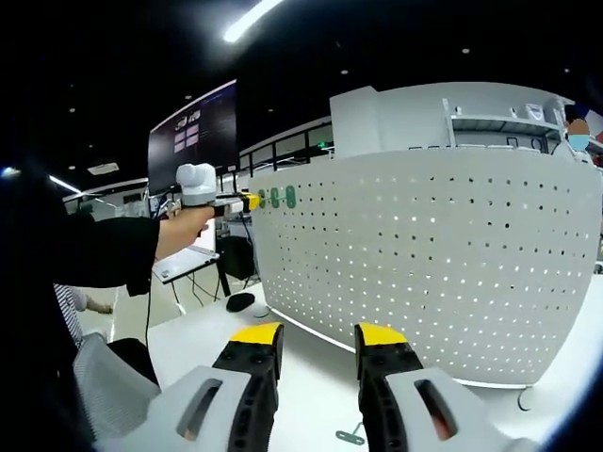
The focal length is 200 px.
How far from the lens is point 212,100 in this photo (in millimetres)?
554

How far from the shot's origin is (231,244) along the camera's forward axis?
2.599 m

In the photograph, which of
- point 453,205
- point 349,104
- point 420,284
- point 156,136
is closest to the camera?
point 453,205

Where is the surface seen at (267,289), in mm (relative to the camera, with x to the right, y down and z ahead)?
(-126, 162, 530)

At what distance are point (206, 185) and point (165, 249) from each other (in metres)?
0.137

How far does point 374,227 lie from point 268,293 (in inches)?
14.53

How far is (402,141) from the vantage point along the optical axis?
2361mm

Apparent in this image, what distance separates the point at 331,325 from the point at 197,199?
35.8cm

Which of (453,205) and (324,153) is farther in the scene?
(324,153)

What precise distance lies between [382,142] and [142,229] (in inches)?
114.90

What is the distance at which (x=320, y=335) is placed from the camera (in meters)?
0.419

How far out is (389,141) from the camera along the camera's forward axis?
2.476 metres

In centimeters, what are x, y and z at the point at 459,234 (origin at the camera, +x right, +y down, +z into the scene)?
(17.9, 0.3, 19.7)

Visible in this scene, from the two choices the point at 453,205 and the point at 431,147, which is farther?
the point at 431,147

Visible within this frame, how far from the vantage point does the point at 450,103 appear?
1.736 m

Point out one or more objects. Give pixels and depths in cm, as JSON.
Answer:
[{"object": "white table", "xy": [188, 339], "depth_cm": 38.8}, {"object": "mounting plate", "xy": [424, 254], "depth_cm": 23.4}, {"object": "mounted hooks", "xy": [283, 197], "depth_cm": 39.9}]

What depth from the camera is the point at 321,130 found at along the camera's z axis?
12.256 feet

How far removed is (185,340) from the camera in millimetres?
382
